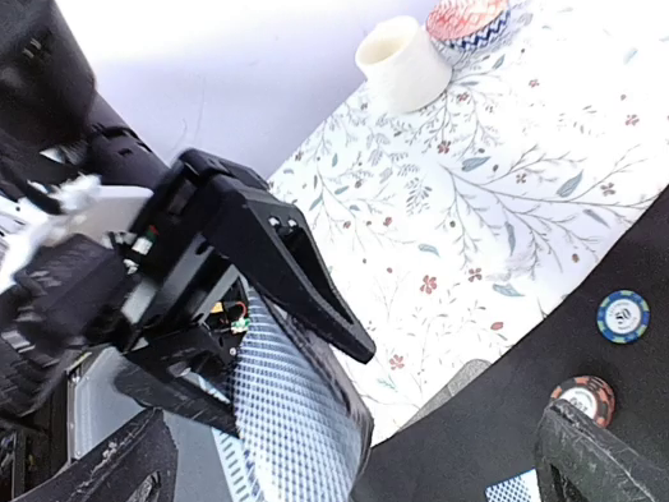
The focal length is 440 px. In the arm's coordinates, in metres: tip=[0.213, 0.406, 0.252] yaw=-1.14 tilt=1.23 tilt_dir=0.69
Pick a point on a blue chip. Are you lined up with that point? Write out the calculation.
Blue chip: at (623, 316)
Going straight down, the gripper lands at: (557, 467)
Gap right in the image ≈ 0.073 m
Gap up in the image ≈ 0.093 m
Image right, in the arm's axes = (cos(yaw), sin(yaw)) = (cos(-1.14), sin(-1.14)) = (0.418, -0.909)
Image up, in the arm's axes = (-sin(yaw), cos(yaw)) = (0.909, 0.418)
Move = gap right × image right + gap up × image up = 0.073 × (0.418, -0.909) + 0.093 × (0.909, 0.418) = (0.115, -0.027) m
New position = tip + move = (0.213, 0.406) + (0.115, -0.027) = (0.328, 0.379) m
Length of the move = √(0.115² + (-0.027)²) = 0.118 m
Lined up (within 0.02 m)? 0.118 ≥ 0.02, so no
